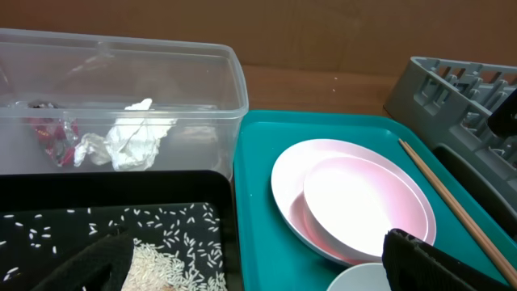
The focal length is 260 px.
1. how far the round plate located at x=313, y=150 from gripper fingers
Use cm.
27.6
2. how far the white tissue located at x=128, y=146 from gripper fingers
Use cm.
20.9
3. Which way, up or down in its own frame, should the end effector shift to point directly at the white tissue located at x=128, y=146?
down
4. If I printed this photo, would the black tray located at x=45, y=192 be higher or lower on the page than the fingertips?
higher
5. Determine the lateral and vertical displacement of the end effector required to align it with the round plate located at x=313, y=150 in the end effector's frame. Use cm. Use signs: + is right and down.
(7.3, 9.2)
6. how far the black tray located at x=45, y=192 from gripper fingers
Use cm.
24.8
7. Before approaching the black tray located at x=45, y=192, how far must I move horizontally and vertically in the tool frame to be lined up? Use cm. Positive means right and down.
(-19.9, 7.3)
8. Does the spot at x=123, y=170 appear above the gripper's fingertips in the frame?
yes
